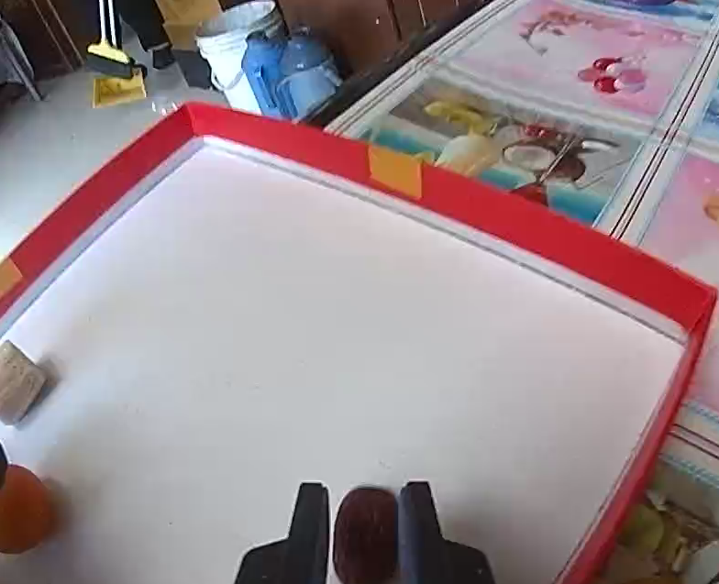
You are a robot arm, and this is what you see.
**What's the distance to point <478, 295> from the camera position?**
About 7.5 in.

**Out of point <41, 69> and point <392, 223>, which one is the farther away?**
Point <41, 69>.

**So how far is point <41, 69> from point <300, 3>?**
About 109.7 in.

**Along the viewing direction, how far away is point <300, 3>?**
About 59.9 in.

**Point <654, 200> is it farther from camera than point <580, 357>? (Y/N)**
Y.

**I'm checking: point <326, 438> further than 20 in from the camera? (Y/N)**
N.

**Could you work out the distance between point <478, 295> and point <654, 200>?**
About 3.7 in.

